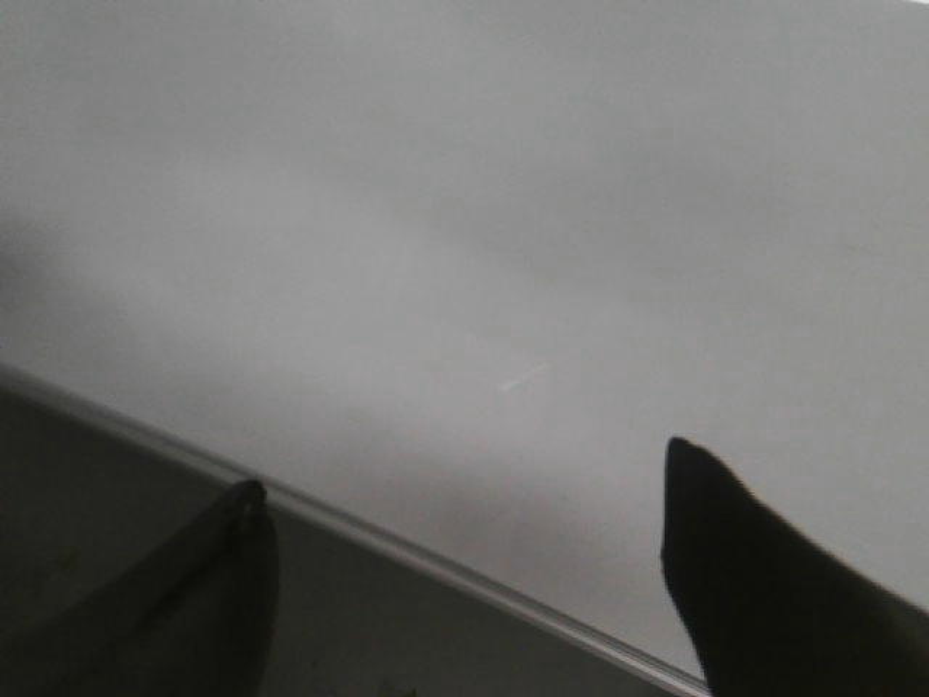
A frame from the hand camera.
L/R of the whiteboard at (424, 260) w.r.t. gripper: left
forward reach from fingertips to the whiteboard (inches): 8.7
